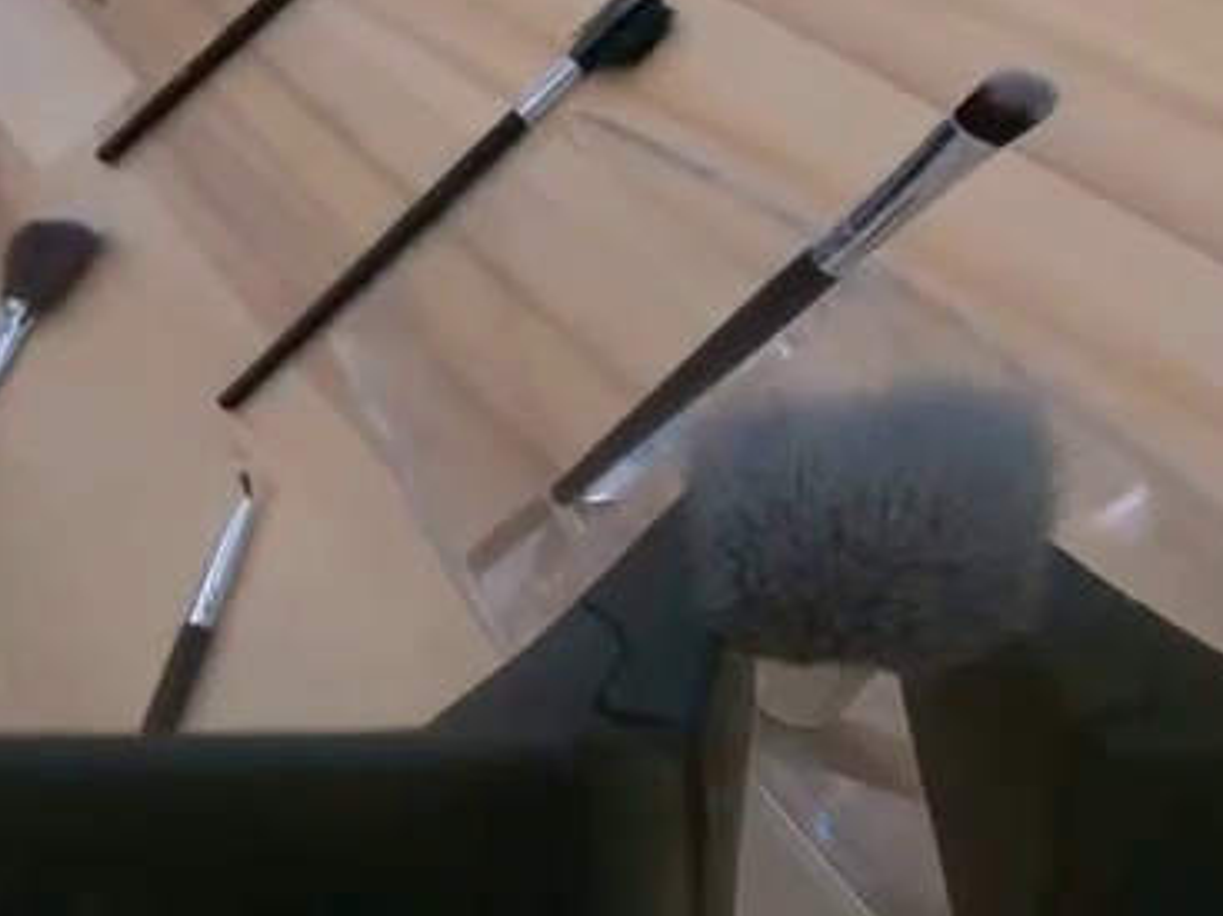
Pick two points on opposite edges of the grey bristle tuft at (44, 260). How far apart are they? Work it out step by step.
Physical size ≈ 2.6 cm
Edge pixels: (20, 297), (72, 219)
Apparent size = √((72 - 20)² + (297 - 219)²) = 94 px
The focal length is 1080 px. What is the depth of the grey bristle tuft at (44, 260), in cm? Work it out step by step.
Distance from the camera = focal length × physical size / apparent size = 1080 × 2.6 / 94 = 29.9 cm
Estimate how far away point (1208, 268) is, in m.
0.21
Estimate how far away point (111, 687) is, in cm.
24.1
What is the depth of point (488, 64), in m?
0.30
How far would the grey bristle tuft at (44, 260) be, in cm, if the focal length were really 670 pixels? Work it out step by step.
Distance from the camera = focal length × physical size / apparent size = 670 × 2.6 / 94 = 18.5 cm
